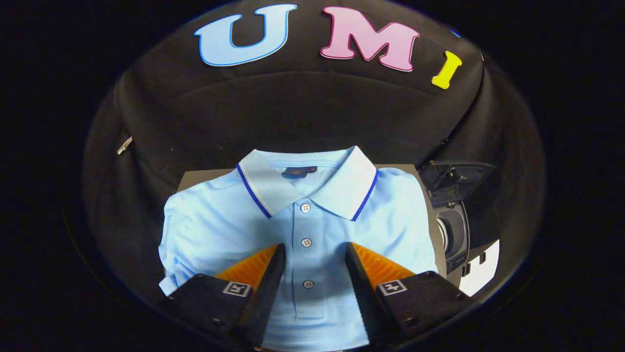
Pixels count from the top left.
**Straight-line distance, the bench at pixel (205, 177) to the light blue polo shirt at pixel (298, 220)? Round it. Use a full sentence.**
The direct distance between the bench at pixel (205, 177) and the light blue polo shirt at pixel (298, 220) works out to 16cm.

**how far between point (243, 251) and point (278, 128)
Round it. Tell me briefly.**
Point (243, 251) and point (278, 128) are 60cm apart.

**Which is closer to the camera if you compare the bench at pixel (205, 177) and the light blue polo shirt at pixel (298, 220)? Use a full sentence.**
In the depth comparison of the bench at pixel (205, 177) and the light blue polo shirt at pixel (298, 220), the closer one is the light blue polo shirt.

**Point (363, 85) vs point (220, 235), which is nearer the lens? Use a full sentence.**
When point (363, 85) and point (220, 235) are compared by distance to the camera, the closer is point (220, 235).

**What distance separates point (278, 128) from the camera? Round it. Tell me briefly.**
Looking through the camera, point (278, 128) is about 62cm away.

